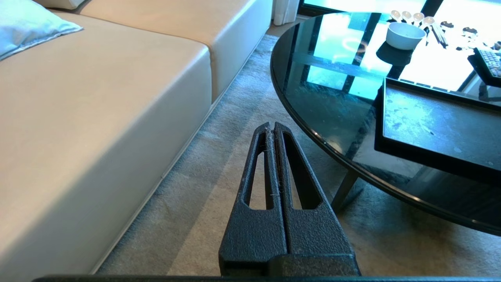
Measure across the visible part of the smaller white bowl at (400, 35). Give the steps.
Actual size ≈ 10.1 cm
Endpoints: (387, 31), (419, 42)
Size in pixels = √((419 − 387)² + (42 − 31)²) = 34 px
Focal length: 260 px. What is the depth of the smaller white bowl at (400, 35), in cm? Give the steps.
Depth = focal length × actual size / size in pixels = 260 × 10.1 / 34 = 77.2 cm
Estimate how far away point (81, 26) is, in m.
0.817
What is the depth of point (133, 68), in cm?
67.8
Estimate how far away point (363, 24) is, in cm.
93.8
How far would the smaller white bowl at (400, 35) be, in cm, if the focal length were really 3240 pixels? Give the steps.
Depth = focal length × actual size / size in pixels = 3240 × 10.1 / 34 = 962.5 cm
